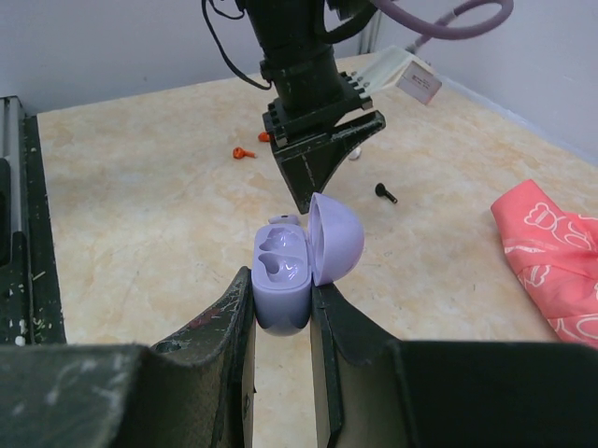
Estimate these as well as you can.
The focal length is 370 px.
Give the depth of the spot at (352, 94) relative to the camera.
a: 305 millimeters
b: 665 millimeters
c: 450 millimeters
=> a: 305 millimeters
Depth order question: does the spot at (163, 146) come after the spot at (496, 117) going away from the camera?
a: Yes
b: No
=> b: No
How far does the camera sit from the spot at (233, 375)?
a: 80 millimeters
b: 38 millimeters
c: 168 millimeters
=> a: 80 millimeters
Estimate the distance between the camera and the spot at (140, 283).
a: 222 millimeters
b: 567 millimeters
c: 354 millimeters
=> c: 354 millimeters
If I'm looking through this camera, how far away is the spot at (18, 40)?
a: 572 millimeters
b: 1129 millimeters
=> a: 572 millimeters
